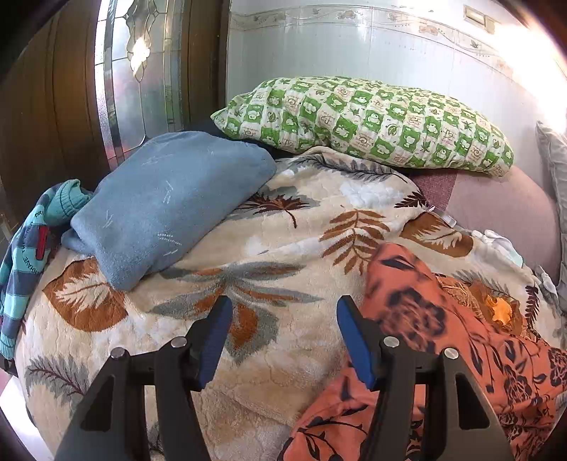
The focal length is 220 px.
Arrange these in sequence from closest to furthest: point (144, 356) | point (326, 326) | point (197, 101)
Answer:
point (144, 356)
point (326, 326)
point (197, 101)

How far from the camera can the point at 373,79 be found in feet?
1.810

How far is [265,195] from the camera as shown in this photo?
34.3cm

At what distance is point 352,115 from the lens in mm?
335

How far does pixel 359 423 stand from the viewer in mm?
111

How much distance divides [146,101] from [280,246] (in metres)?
0.798

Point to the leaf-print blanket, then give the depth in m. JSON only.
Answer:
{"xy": [269, 255], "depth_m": 0.245}

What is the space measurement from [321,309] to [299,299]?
25mm

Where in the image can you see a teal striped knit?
[28, 255]

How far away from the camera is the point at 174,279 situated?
0.698 ft

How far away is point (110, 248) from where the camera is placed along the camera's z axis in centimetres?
18.0

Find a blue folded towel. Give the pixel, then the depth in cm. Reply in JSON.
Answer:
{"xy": [166, 198], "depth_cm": 24.2}

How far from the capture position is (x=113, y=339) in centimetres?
14.8

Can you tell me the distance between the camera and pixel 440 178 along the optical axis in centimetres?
37.5

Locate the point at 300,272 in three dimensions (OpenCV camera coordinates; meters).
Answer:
(0.020, 0.032, 0.242)

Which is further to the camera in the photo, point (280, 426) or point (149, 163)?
point (149, 163)

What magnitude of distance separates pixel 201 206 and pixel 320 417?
25.7cm

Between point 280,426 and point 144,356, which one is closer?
point 144,356

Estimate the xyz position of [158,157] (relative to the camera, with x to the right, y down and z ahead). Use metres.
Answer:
(-0.212, -0.147, 0.307)

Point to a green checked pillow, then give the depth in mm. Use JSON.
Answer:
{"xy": [368, 120], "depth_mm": 329}

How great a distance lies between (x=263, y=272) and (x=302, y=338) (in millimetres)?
84
